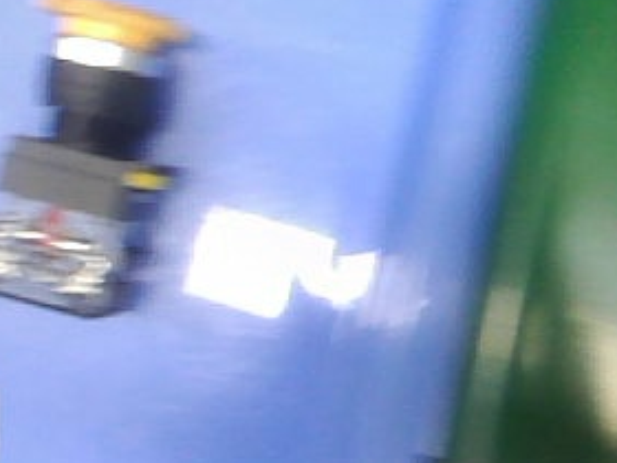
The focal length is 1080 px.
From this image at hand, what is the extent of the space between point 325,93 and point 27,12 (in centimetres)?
8.6

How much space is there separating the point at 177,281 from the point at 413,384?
0.242 feet

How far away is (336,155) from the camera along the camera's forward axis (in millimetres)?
287

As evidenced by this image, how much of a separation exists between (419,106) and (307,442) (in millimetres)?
91

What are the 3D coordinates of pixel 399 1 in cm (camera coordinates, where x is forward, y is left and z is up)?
(28.6, -2.5, 6.2)

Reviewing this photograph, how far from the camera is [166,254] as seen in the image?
0.958ft

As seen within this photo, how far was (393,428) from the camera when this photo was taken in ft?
0.841

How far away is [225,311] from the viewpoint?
0.289 meters

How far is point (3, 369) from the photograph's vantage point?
0.294 metres

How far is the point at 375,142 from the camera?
28.6cm

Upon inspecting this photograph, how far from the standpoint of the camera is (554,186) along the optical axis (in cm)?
22.1

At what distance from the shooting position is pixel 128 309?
11.48 inches

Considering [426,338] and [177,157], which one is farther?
[177,157]

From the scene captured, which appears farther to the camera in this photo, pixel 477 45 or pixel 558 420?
pixel 477 45

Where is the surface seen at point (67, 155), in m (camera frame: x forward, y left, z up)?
(0.266, 0.059, 0.019)

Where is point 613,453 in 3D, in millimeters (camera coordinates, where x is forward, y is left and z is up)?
(211, -58, -42)

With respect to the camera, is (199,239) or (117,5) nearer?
(117,5)

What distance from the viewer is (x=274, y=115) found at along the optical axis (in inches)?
11.40

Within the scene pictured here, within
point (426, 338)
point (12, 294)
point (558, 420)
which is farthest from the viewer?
point (12, 294)

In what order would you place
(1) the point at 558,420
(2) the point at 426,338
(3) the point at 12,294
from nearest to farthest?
1. (1) the point at 558,420
2. (2) the point at 426,338
3. (3) the point at 12,294

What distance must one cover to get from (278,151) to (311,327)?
0.047m

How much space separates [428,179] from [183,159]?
7.1cm
